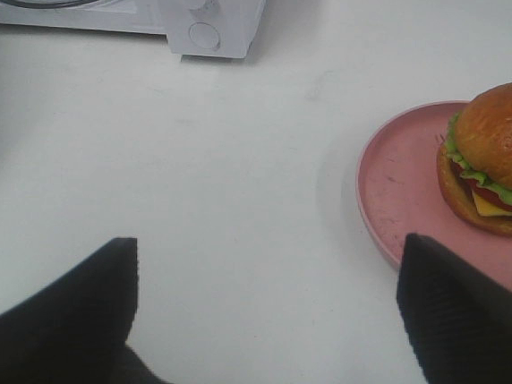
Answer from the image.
Measured along the approach axis, the fingertips are short of the burger @ [501, 159] by 19 cm.
Distance from the fingertips to the pink plate @ [398, 178]: 32 cm.
The TCP must translate sideways to align with the burger @ [501, 159], by 17 cm to the right.
